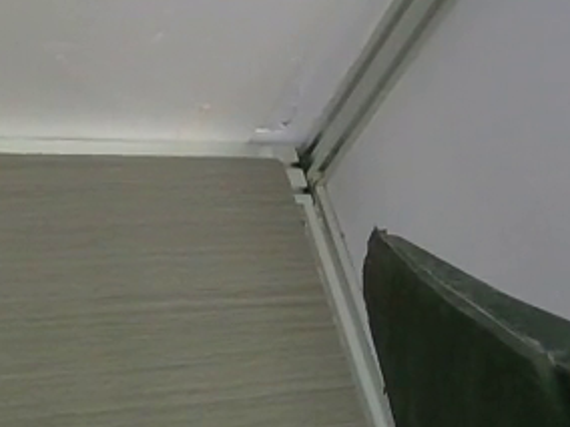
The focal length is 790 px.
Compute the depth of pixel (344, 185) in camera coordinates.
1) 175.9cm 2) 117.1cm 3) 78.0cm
3
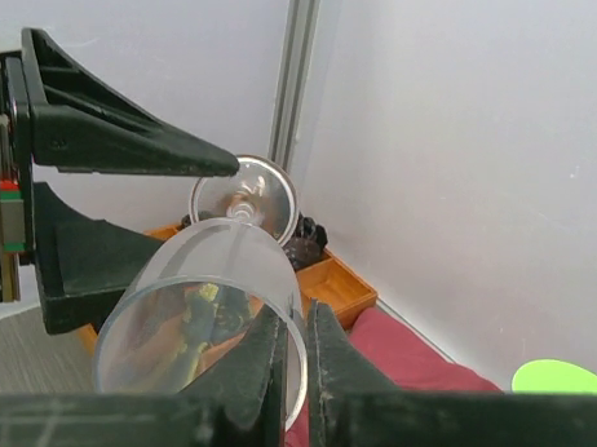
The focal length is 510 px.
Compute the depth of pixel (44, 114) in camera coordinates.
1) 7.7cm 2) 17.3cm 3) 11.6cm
2
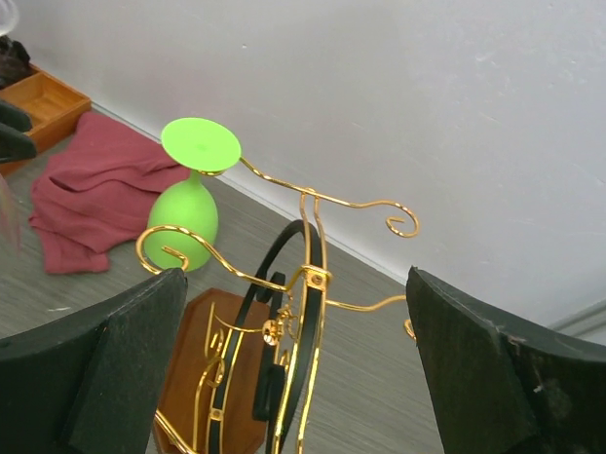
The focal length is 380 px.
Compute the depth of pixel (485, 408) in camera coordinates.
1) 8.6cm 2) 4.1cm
1
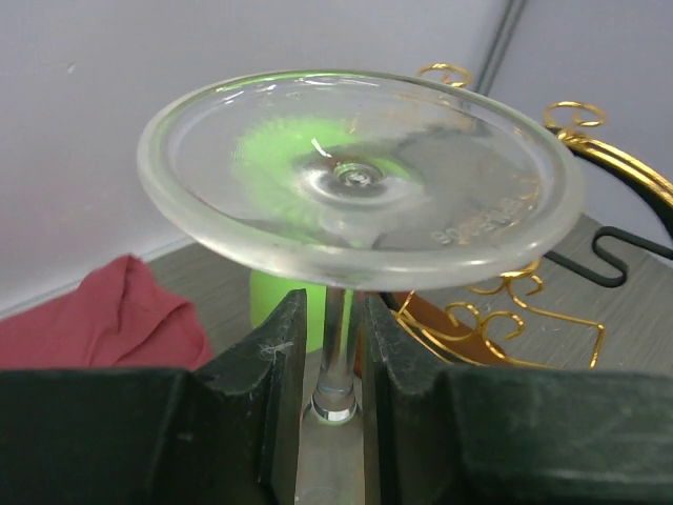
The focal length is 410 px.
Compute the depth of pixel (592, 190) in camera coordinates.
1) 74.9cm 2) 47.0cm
1
